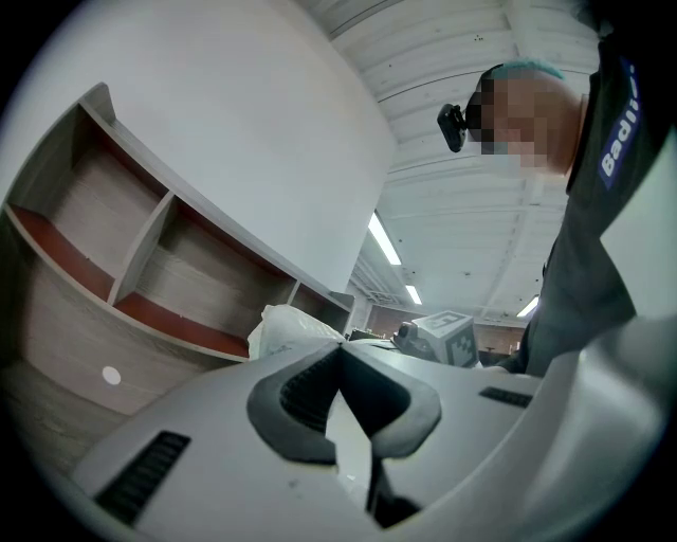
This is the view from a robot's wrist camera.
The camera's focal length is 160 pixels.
Seen from the camera, the surface at (439, 215) lies at a depth of six feet.
The straight-line distance between the surface at (372, 237) and the surface at (386, 248) is two feet.
Looking at the surface at (382, 264) and the surface at (372, 237), what sits nearer the lens is the surface at (372, 237).
The camera is separated from the surface at (237, 353) by one foot.
In camera coordinates, the surface at (386, 248) has a depth of eight feet.
